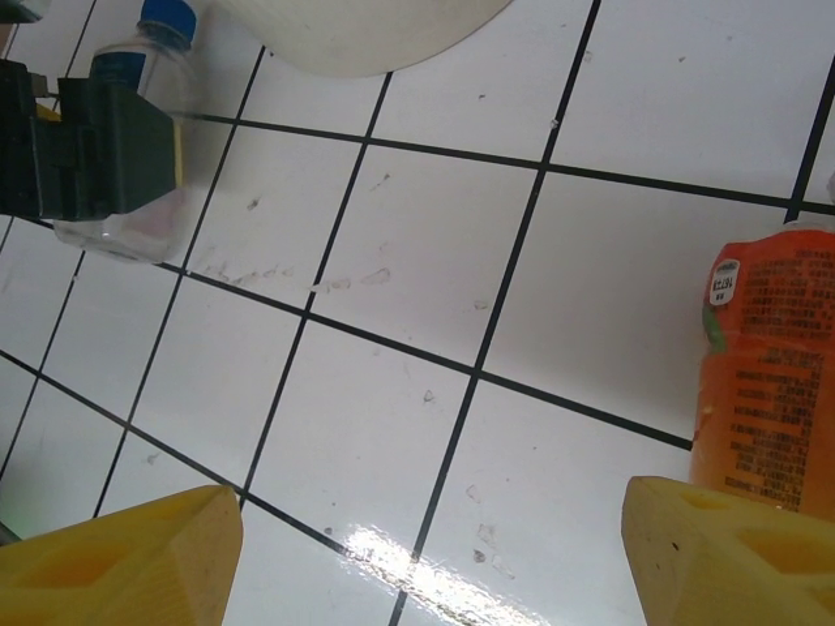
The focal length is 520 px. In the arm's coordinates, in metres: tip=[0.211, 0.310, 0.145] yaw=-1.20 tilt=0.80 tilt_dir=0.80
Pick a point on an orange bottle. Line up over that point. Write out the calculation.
Orange bottle: at (770, 367)
Where the gripper would land: (556, 473)
Gap right in the picture ≈ 0.070 m
Gap up in the picture ≈ 0.031 m
Picture right, in the arm's axes = (cos(yaw), sin(yaw)) = (cos(-1.20), sin(-1.20)) = (0.362, -0.932)
Picture up, in the arm's axes = (-sin(yaw), cos(yaw)) = (0.932, 0.362)
Move = gap right × picture right + gap up × picture up = 0.070 × (0.362, -0.932) + 0.031 × (0.932, 0.362) = (0.054, -0.054) m
Goal = tip + move = (0.211, 0.310) + (0.054, -0.054) = (0.265, 0.256) m
Length of the move = √(0.054² + (-0.054)²) = 0.076 m
Already lined up (within 0.02 m)? 0.076 ≥ 0.02, so no
